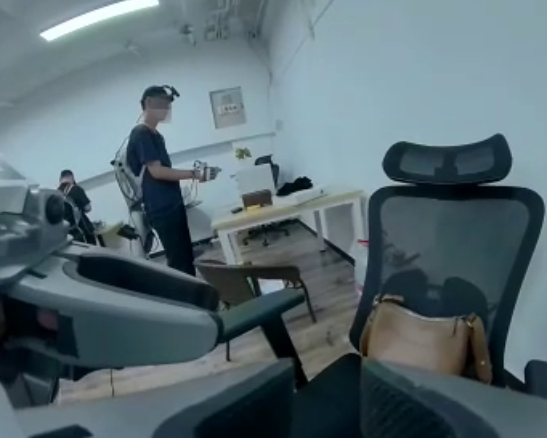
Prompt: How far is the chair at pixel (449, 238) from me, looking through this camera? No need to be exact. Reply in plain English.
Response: The distance between the lens and the chair at pixel (449, 238) is 552 millimetres.

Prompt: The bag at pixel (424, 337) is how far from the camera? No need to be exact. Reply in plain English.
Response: From where the picture was taken, the bag at pixel (424, 337) is about 466 millimetres away.

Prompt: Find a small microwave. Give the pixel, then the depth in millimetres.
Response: This image doesn't seem to have a small microwave in it.

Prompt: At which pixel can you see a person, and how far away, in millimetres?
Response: (158, 182), 1566 millimetres

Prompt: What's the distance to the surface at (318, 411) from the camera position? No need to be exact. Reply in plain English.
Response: The camera sees the surface at (318, 411) at a depth of 477 millimetres.

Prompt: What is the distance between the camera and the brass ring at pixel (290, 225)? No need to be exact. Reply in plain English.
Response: No brass ring in view, so I can't say.

